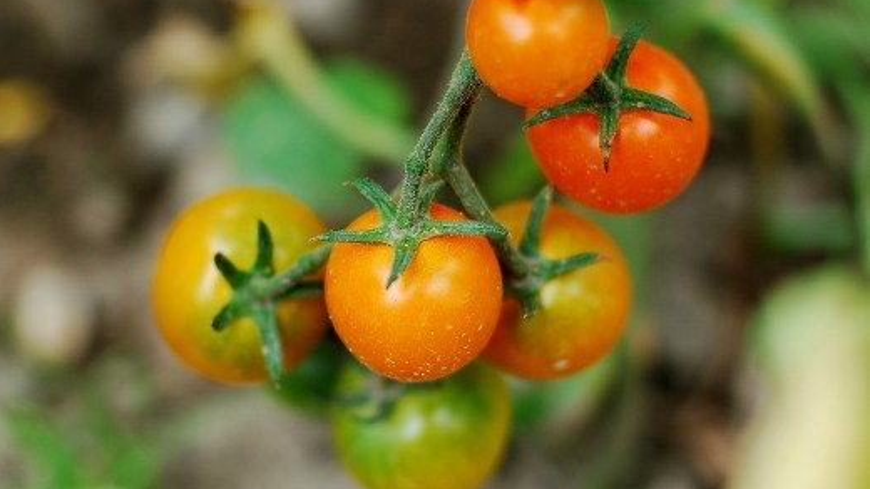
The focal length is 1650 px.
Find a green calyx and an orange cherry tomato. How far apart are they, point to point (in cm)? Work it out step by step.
Green calyx: at (407, 225), depth ≈ 21.4 cm
Orange cherry tomato: at (415, 302), depth ≈ 21.3 cm
Gap across the image ≈ 1.0 cm
Depth gap = 21.4 - 21.3 = 0.1 cm
Distance = √(gap across the image² + depth gap²) = √(1.0² + 0.1²) = 1.0 cm
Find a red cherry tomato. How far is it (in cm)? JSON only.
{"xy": [634, 144], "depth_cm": 21.8}
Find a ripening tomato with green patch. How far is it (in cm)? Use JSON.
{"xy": [213, 292], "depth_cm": 24.8}
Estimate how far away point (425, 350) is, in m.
0.216
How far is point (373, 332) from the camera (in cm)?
21.6
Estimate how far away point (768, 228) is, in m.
0.370
